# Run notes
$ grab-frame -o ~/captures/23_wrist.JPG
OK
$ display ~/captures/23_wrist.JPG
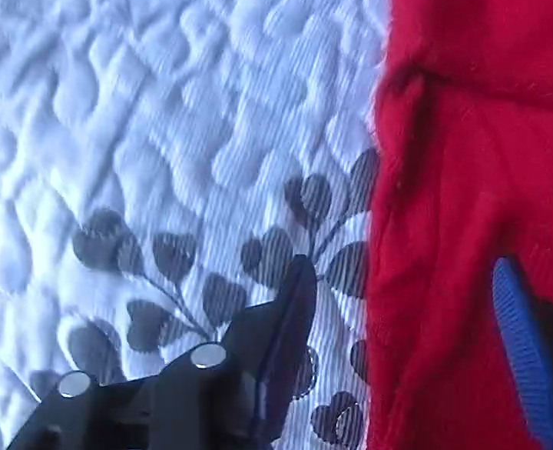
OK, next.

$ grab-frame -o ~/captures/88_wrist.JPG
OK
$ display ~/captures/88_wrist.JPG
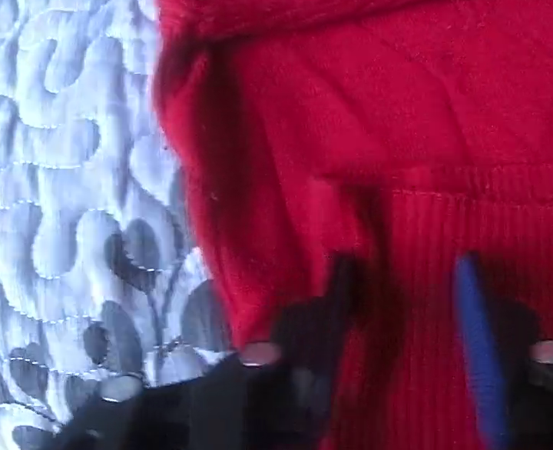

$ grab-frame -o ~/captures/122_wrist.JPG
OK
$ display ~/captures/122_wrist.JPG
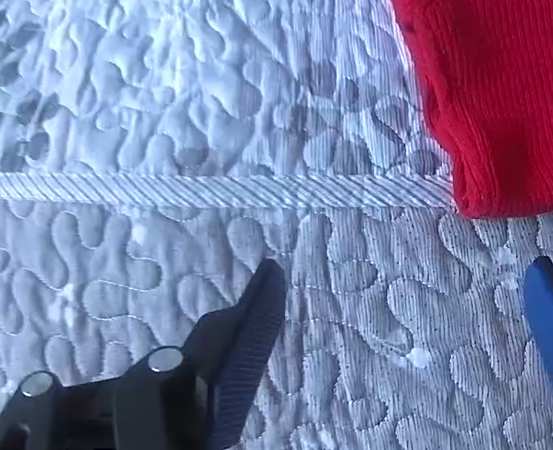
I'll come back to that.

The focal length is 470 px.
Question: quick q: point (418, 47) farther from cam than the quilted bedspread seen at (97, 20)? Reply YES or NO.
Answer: NO.

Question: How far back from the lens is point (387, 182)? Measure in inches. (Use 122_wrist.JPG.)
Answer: 9.1

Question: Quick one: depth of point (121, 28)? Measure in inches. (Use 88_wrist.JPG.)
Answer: 6.3

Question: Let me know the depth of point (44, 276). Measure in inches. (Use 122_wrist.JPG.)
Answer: 9.5

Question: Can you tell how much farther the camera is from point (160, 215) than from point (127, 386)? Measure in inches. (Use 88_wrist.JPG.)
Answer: 2.5

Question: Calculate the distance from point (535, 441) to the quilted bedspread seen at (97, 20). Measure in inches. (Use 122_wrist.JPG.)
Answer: 14.1

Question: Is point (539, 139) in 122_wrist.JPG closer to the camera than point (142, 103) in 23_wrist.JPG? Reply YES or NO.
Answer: NO.

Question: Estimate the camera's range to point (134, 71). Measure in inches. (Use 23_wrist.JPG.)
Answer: 6.8

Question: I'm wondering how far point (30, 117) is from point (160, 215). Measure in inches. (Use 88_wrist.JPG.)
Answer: 2.6

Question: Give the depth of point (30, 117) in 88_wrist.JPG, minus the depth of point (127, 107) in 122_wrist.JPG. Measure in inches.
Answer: -4.2

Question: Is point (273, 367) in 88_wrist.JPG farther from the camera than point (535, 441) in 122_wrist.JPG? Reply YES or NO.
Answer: NO.

